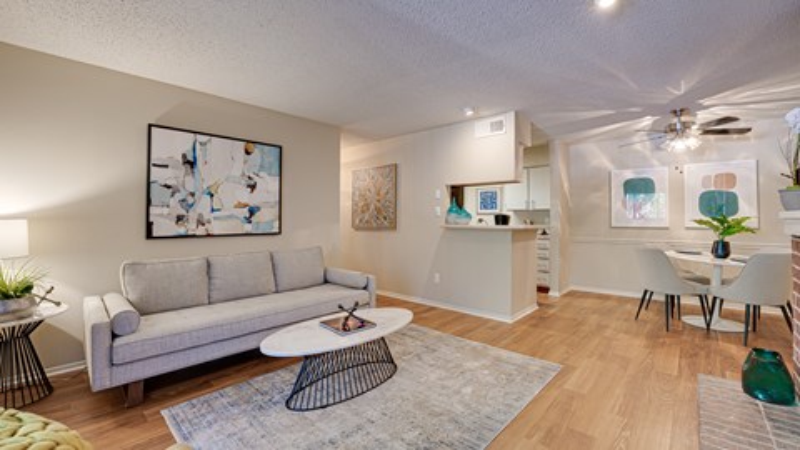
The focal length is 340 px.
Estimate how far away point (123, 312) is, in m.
2.112
